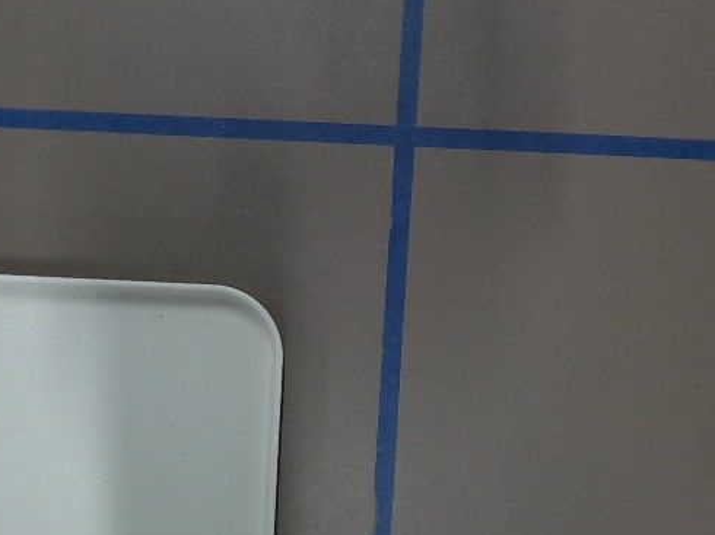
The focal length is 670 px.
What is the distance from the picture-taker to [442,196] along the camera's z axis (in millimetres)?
342

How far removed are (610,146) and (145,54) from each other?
23.8 cm

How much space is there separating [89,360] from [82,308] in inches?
1.06

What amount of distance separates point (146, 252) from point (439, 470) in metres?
0.19

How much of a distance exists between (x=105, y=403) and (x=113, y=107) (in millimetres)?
151

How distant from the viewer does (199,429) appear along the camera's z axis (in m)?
0.34

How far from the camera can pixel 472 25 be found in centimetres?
34.2

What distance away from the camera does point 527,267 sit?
34.3 cm

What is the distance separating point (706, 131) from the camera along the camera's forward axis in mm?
344

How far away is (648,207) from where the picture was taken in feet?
1.13

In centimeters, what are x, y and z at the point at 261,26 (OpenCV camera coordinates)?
(-4.8, -12.1, 34.1)

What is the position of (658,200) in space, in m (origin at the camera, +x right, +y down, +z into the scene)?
(0.150, -0.033, 0.343)

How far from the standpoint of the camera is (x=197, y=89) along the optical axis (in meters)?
0.34

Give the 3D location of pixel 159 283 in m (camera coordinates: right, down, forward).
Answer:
(-0.100, 0.008, 0.335)

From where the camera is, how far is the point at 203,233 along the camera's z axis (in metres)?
0.34

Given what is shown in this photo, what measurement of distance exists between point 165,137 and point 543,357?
0.22m

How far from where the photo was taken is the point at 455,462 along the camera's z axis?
34.3 centimetres

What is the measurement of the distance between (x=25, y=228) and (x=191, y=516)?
0.17 meters
